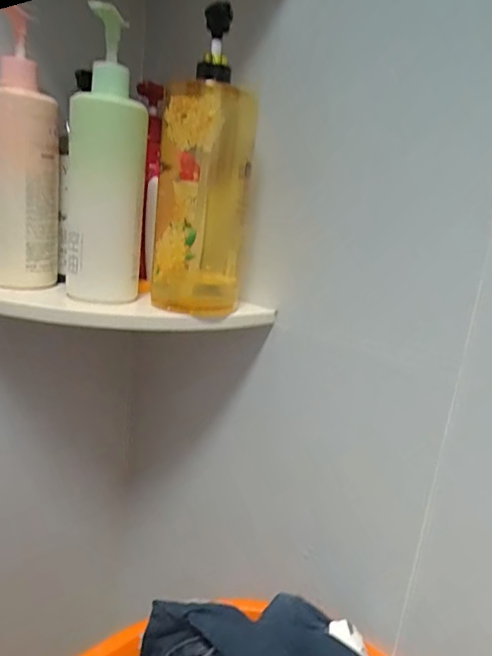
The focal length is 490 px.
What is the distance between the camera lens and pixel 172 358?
52.6 centimetres

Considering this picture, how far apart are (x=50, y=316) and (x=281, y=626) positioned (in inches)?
15.28

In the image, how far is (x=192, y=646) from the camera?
50.4 centimetres

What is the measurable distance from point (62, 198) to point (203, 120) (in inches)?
7.40

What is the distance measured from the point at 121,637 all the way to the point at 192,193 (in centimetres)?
47.3

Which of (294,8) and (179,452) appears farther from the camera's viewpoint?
(179,452)

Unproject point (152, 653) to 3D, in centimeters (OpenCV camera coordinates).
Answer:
(-10.0, 35.0, 52.5)

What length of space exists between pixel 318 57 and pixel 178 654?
0.627m

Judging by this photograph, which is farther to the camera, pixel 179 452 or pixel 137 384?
pixel 179 452

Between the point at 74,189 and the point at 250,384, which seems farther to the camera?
the point at 250,384

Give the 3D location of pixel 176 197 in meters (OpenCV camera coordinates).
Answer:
(-0.065, -0.121, 0.461)

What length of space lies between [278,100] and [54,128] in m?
0.247

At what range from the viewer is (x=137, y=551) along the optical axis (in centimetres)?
66.8

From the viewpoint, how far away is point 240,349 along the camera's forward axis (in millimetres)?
555

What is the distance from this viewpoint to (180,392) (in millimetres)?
578

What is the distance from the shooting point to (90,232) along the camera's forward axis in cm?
57.2

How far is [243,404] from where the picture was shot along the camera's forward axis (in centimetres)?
61.5

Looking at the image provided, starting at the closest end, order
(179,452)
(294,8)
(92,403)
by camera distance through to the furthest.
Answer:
1. (294,8)
2. (92,403)
3. (179,452)

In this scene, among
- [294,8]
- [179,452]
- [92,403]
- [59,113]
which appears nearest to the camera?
[294,8]

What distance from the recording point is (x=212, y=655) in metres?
0.490

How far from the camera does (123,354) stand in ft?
1.669

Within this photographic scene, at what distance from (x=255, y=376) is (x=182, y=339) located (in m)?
0.126

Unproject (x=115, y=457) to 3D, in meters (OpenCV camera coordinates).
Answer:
(-0.168, 0.167, 0.634)
